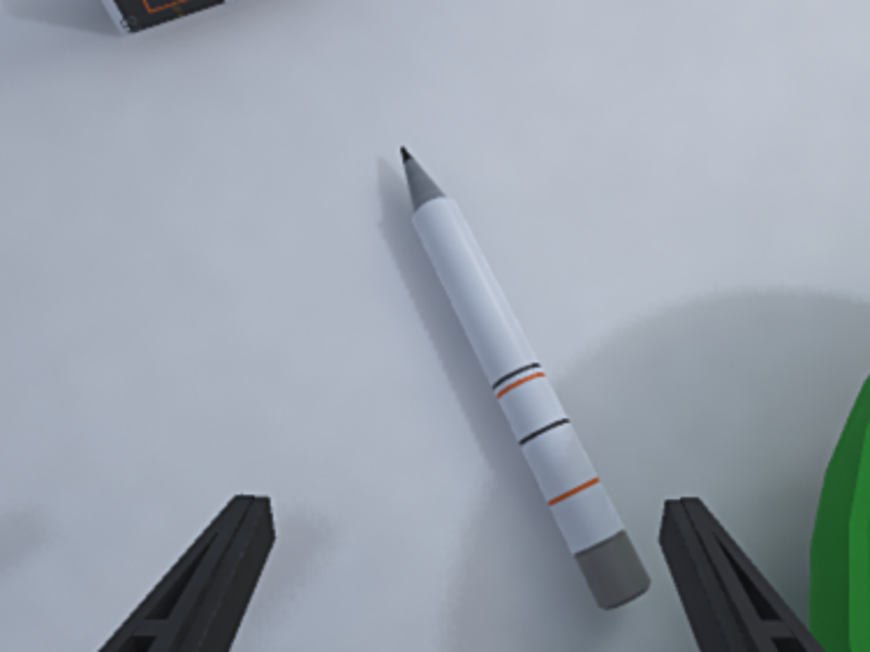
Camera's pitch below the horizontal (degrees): 69 deg
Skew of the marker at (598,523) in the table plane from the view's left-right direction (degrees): 67 deg
